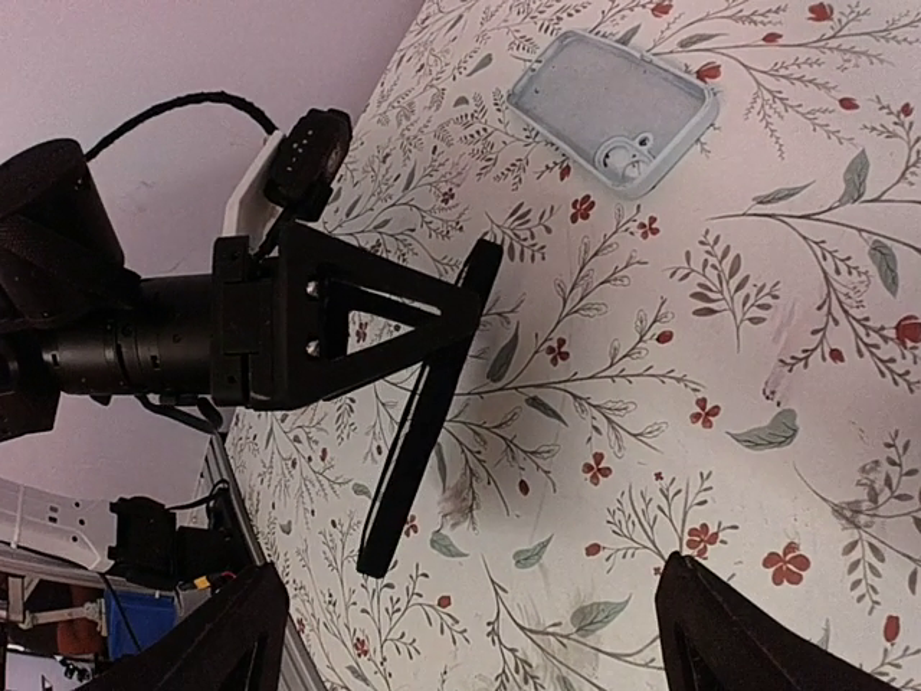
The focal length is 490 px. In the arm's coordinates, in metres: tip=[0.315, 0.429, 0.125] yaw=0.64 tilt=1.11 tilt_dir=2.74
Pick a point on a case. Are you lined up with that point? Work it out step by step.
Case: at (619, 108)
Going straight down, the gripper lands at: (681, 562)
Error right in the image ≈ 0.020 m (as if seen from straight overhead; perspective puts the point's pixel left of the landing spot)
Error up in the image ≈ 0.231 m
Image right, in the arm's axes = (cos(yaw), sin(yaw)) = (cos(0.64), sin(0.64)) = (0.802, 0.597)
Image up, in the arm's axes = (-sin(yaw), cos(yaw)) = (-0.597, 0.802)
Move = error right · image right + error up · image up = 0.020 · (0.802, 0.597) + 0.231 · (-0.597, 0.802) = (-0.122, 0.197) m
New position = tip + move = (0.315, 0.429) + (-0.122, 0.197) = (0.193, 0.626) m
Distance to move = √((-0.122)² + 0.197²) = 0.232 m
Lined up (within 0.02 m)? 0.232 ≥ 0.02, so no
